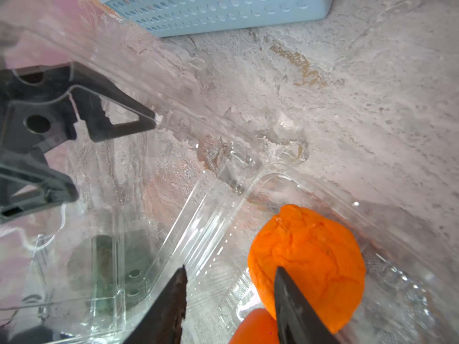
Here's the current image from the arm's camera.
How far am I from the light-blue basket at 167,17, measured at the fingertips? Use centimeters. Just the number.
27.6
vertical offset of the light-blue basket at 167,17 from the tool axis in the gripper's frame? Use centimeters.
up 13.8
